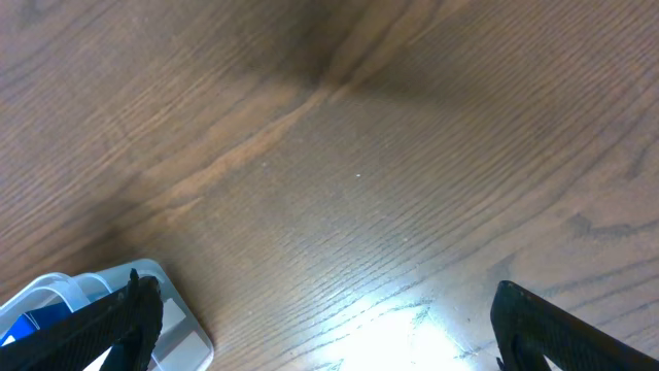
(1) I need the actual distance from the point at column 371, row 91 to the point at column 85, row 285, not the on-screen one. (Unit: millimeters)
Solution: 250 mm.
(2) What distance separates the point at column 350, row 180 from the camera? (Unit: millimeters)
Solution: 275 mm.
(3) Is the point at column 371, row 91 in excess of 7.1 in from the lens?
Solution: Yes.
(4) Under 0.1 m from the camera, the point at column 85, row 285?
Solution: No.
